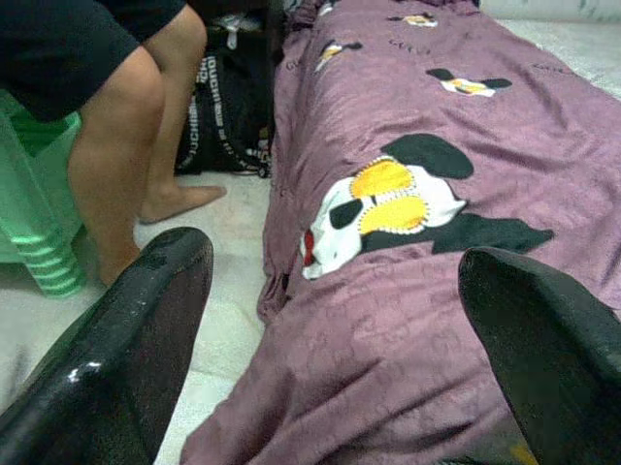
Find the real distance, not the image one, between point column 44, row 98 and point column 294, row 309. Give it in millimetres. Digits only.
504
Tell me the distance between point column 573, row 113 and point column 325, row 261. Give it in millimetres. Digits only.
465
What is the Euclidean distance between point column 43, row 87 and point column 131, row 343 in millimetres? Digits only.
636
